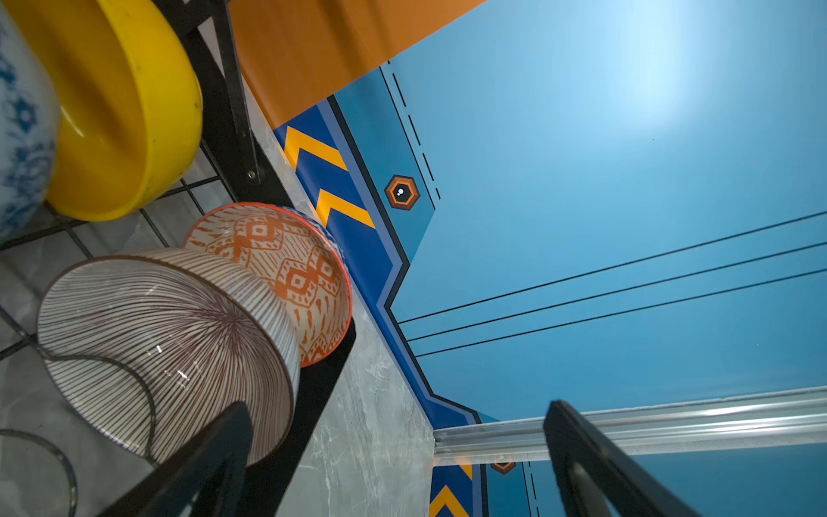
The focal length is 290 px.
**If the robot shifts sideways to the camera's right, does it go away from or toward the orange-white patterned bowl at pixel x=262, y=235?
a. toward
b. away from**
b. away from

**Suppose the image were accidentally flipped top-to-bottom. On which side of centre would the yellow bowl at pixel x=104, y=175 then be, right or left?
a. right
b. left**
b. left

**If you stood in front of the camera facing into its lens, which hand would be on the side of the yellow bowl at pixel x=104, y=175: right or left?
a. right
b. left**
a. right

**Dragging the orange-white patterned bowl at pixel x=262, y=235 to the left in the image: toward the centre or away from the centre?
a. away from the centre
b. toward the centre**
a. away from the centre

